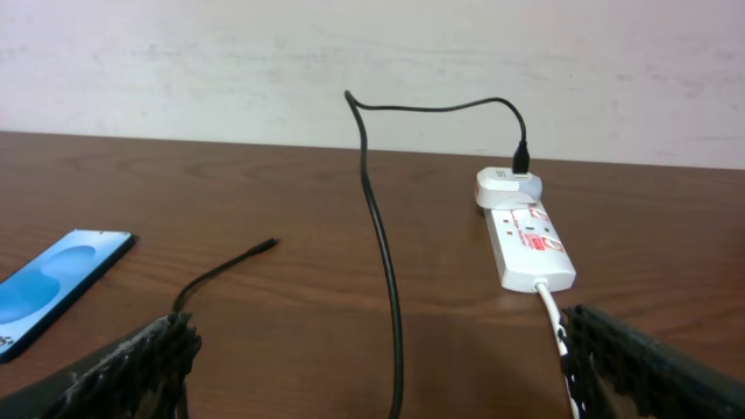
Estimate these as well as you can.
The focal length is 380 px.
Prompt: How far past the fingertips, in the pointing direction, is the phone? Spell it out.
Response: Twenty centimetres.

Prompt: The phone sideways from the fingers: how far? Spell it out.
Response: Left by twenty-nine centimetres.

